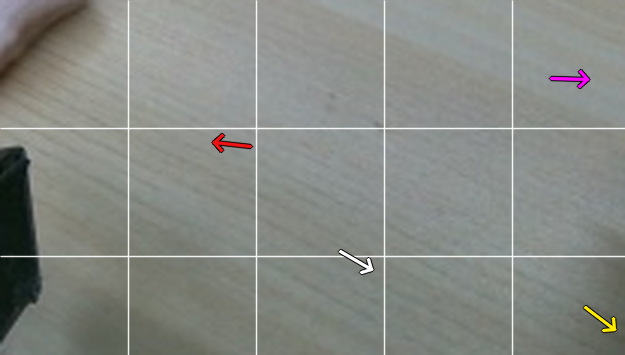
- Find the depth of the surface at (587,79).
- Approximately 12.3 cm
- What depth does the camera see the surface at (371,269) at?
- Approximately 11.2 cm
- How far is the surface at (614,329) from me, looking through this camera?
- Approximately 10.8 cm
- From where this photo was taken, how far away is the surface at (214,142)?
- Approximately 12.1 cm
